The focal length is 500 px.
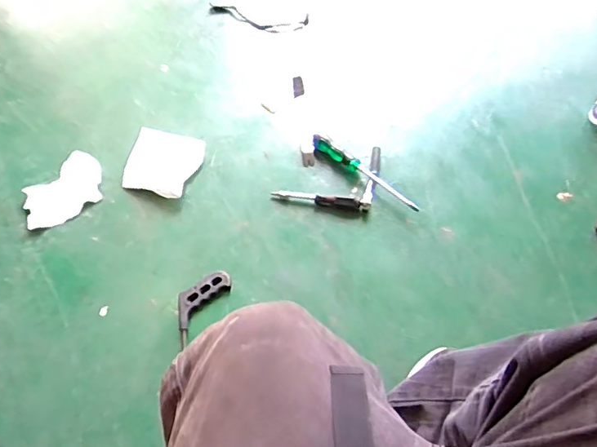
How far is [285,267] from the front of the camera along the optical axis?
36.35 inches

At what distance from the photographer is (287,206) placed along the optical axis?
99.1 centimetres

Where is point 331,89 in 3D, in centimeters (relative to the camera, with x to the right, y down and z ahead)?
(7.2, -29.6, 110.8)

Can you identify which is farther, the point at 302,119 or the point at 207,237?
the point at 302,119

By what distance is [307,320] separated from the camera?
20.48 inches

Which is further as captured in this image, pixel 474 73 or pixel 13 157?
pixel 474 73

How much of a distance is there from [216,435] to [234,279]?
1.576 ft

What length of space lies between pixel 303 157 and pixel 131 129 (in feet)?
1.196

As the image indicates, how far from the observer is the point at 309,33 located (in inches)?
46.30

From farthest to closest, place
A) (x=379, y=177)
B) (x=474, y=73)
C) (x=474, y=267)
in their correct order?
(x=474, y=73), (x=379, y=177), (x=474, y=267)

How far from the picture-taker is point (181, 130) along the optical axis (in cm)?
106.4

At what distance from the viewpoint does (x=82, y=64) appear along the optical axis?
3.750 feet

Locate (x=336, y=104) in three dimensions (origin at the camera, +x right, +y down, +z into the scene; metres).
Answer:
(0.083, -0.256, 1.086)

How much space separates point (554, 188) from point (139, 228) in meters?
0.809

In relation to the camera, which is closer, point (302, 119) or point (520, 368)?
point (520, 368)

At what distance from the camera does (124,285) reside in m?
0.920

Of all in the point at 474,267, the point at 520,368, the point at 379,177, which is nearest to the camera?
the point at 520,368

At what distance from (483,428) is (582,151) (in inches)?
30.32

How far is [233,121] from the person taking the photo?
3.547 ft

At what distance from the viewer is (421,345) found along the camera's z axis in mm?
826

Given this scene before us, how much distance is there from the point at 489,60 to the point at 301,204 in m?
0.603

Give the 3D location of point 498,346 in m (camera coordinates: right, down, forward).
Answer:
(0.228, 0.140, 0.570)

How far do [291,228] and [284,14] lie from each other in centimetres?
55.9
